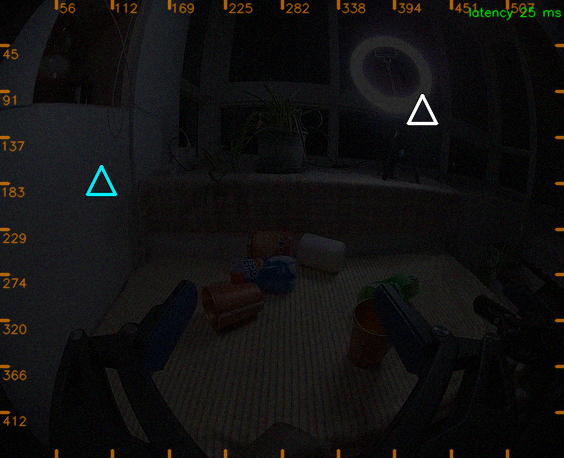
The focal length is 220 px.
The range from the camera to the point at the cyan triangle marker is thirty-three centimetres.
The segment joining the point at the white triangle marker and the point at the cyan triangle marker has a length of one hundred sixty-seven centimetres.
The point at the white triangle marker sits one hundred ten centimetres from the camera.
